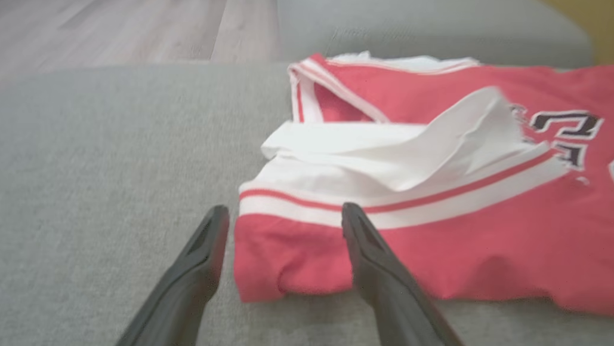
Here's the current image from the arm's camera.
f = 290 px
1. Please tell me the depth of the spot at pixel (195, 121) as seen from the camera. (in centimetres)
About 21.0 cm.
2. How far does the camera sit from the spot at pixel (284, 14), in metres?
About 0.858 m.
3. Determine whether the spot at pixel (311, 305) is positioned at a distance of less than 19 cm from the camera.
Yes.
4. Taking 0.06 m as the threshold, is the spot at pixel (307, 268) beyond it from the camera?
Yes.
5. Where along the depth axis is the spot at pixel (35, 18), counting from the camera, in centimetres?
About 128.8 cm.
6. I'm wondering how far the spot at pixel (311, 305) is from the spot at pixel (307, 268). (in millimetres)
About 19 mm.
